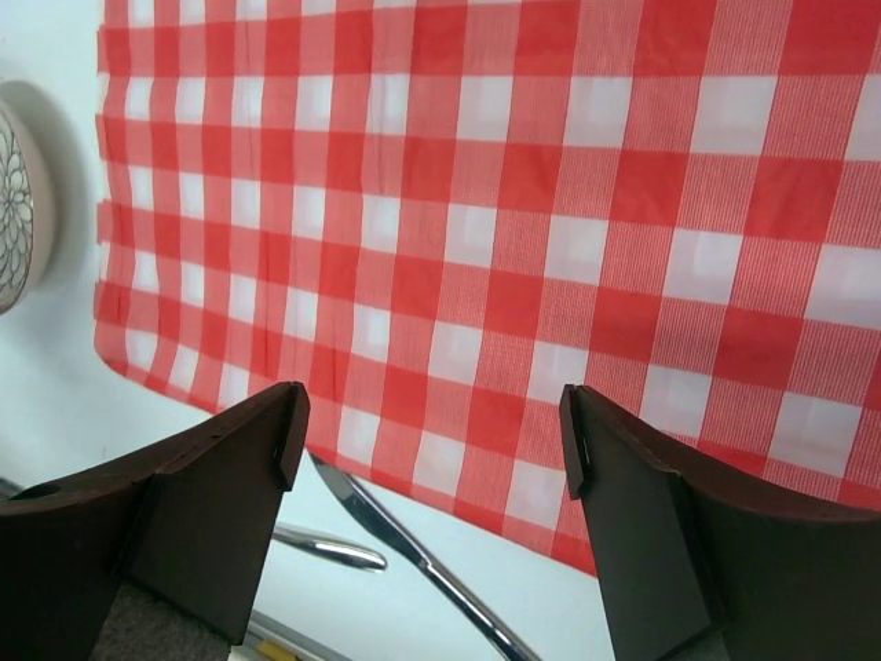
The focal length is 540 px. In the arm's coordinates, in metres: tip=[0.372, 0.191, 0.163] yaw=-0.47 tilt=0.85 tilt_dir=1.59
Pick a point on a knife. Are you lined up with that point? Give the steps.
Knife: pixel (347, 489)
Going straight down, the gripper lands at: (575, 330)
Error right in the image: about -0.152 m
Error up in the image: about -0.120 m
Image right, in the arm's axes = (cos(yaw), sin(yaw)) = (cos(-0.47), sin(-0.47)) = (0.892, -0.453)
Image up, in the arm's axes = (-sin(yaw), cos(yaw)) = (0.453, 0.892)
Move = error right * image right + error up * image up = -0.152 * (0.892, -0.453) + (-0.120) * (0.453, 0.892) = (-0.190, -0.038) m
Goal = tip + move = (0.372, 0.191) + (-0.190, -0.038) = (0.182, 0.153) m
Distance to move = sqrt((-0.190)^2 + (-0.038)^2) = 0.194 m
Lined up (within 0.02 m)? 0.194 >= 0.02, so no
